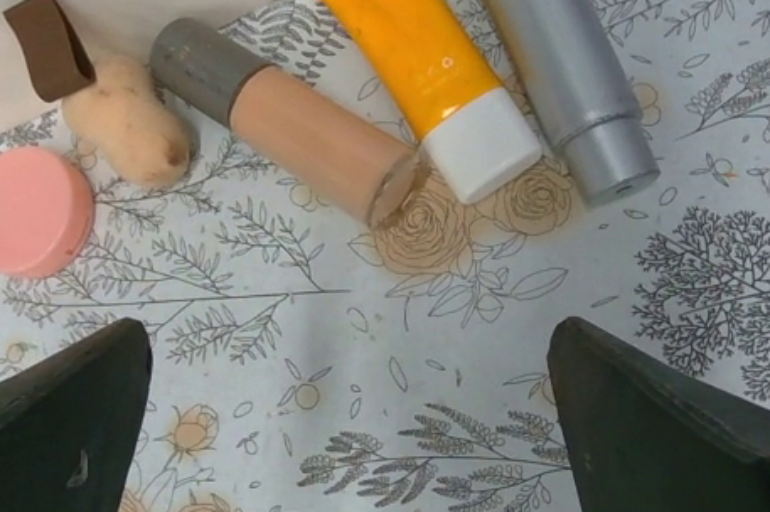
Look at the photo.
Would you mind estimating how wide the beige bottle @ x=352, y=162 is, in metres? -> Around 0.030m.
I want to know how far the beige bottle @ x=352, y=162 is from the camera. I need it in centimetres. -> Around 25.1cm.
